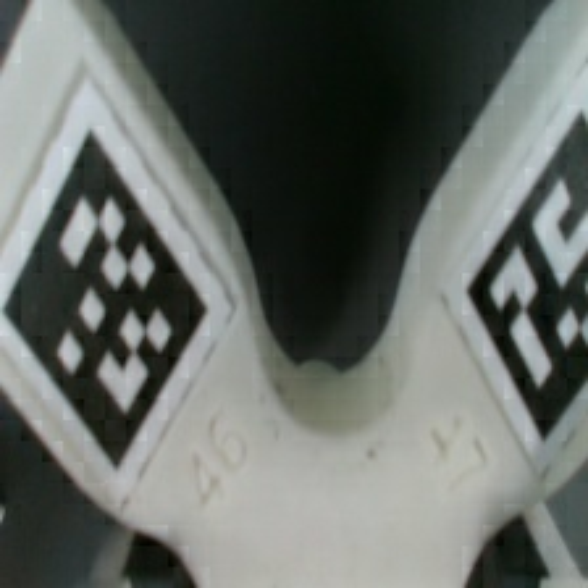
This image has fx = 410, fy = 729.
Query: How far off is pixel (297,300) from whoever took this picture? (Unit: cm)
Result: Pixel (297,300) sits about 11.4 cm away.
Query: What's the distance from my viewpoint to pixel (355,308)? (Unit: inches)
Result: Roughly 4.5 in from the viewpoint.
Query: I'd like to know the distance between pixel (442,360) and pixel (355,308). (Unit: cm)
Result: Somewhere around 5.4 cm.
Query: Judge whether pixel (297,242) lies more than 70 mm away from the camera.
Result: Yes.
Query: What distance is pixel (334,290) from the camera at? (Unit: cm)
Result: 11.4 cm from the camera.
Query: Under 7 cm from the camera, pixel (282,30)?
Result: No.
